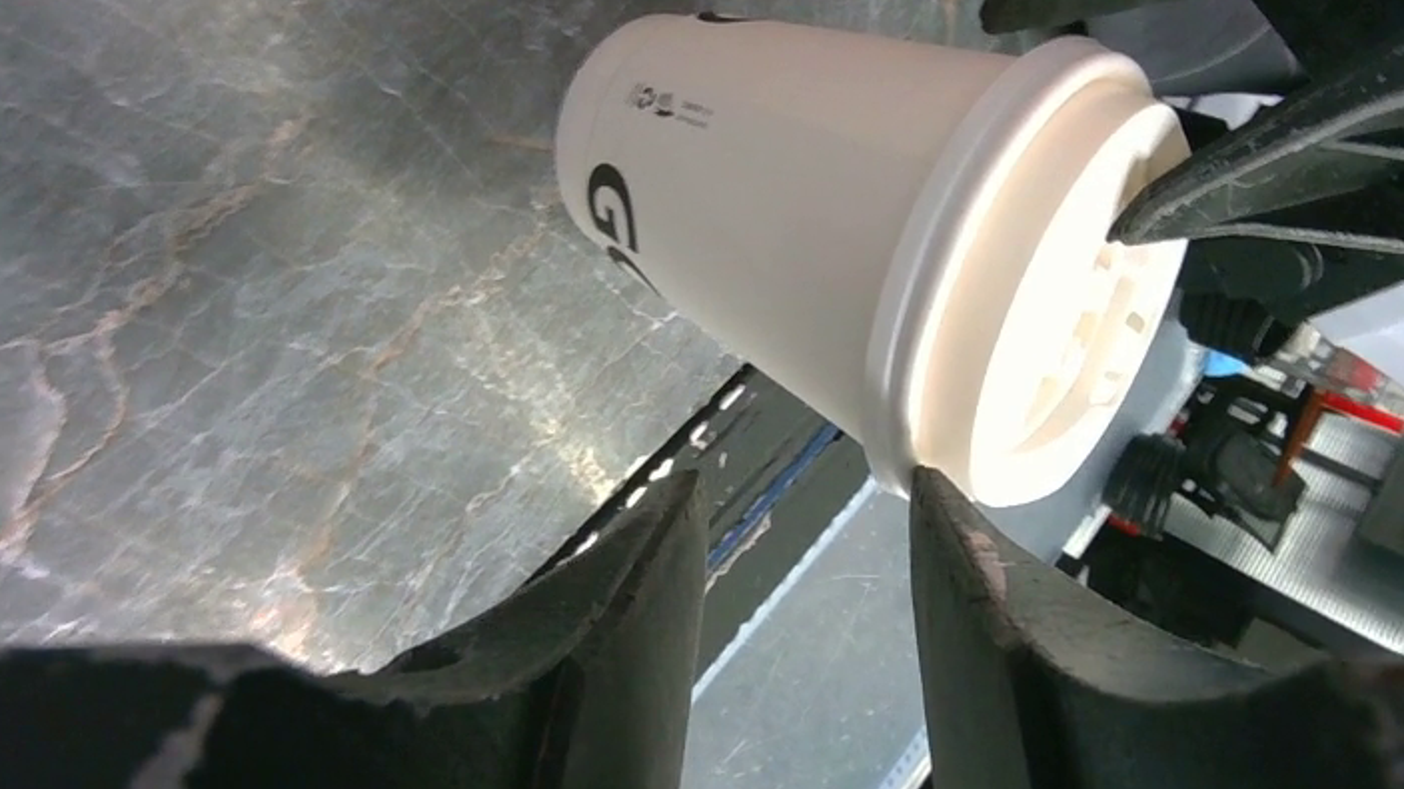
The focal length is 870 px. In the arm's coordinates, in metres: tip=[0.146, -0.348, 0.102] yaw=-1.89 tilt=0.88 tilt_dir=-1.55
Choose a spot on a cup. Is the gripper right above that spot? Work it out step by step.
Cup: pixel (851, 188)
Going straight down, the gripper lands at: (492, 298)
Gap right in the picture ≈ 0.021 m
Gap up in the picture ≈ 0.046 m
Picture right, in the arm's axes = (cos(yaw), sin(yaw)) = (cos(-1.89), sin(-1.89)) = (-0.314, -0.949)
Picture up, in the arm's axes = (-sin(yaw), cos(yaw)) = (0.949, -0.314)
Move = gap right * picture right + gap up * picture up = 0.021 * (-0.314, -0.949) + 0.046 * (0.949, -0.314) = (0.037, -0.034) m
New position = tip + move = (0.146, -0.348) + (0.037, -0.034) = (0.183, -0.382) m
Distance to move = sqrt(0.037^2 + (-0.034)^2) = 0.050 m
Lined up (within 0.02 m)? 0.050 >= 0.02, so no
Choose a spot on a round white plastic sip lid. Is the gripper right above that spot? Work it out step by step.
Round white plastic sip lid: pixel (1021, 308)
Going straight down, the gripper lands at: (492, 298)
Gap right in the picture ≈ 0.025 m
Gap up in the picture ≈ 0.033 m
Picture right, in the arm's axes = (cos(yaw), sin(yaw)) = (cos(-1.89), sin(-1.89)) = (-0.314, -0.949)
Picture up, in the arm's axes = (-sin(yaw), cos(yaw)) = (0.949, -0.314)
Move = gap right * picture right + gap up * picture up = 0.025 * (-0.314, -0.949) + 0.033 * (0.949, -0.314) = (0.023, -0.034) m
New position = tip + move = (0.146, -0.348) + (0.023, -0.034) = (0.169, -0.382) m
Distance to move = sqrt(0.023^2 + (-0.034)^2) = 0.041 m
Lined up (within 0.02 m)? 0.041 >= 0.02, so no
